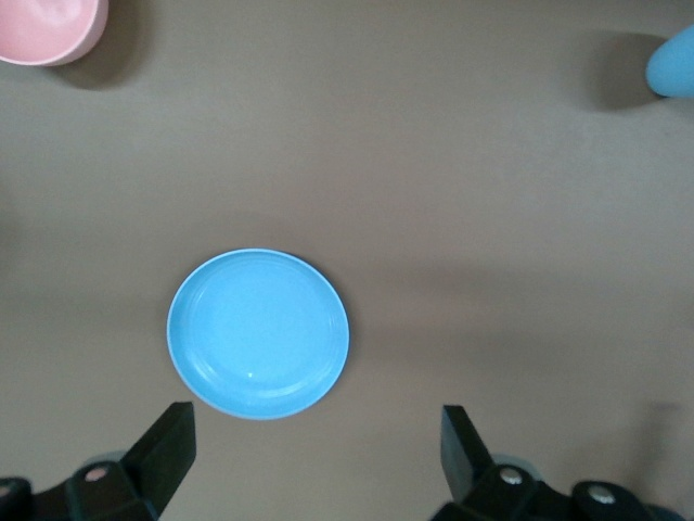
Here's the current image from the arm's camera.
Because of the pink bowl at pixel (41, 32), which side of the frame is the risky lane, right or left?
left
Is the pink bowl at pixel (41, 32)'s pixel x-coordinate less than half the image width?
yes
